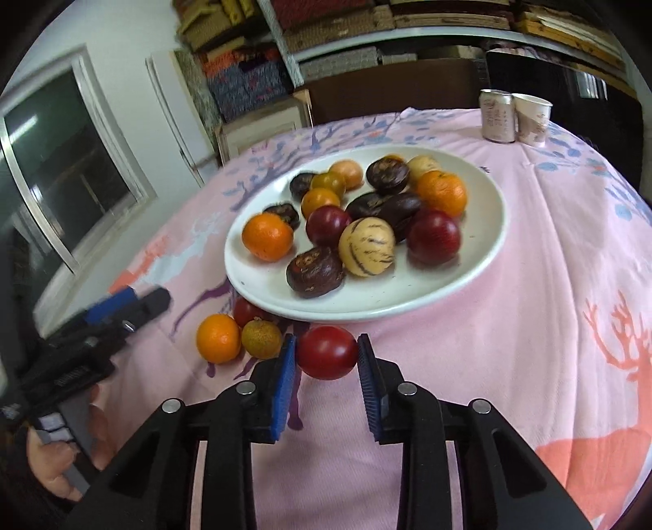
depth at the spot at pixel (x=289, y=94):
43.4 in.
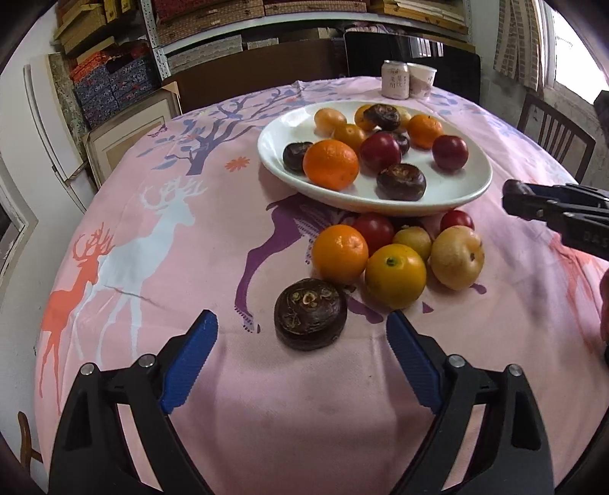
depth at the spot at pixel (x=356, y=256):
5.0 in.
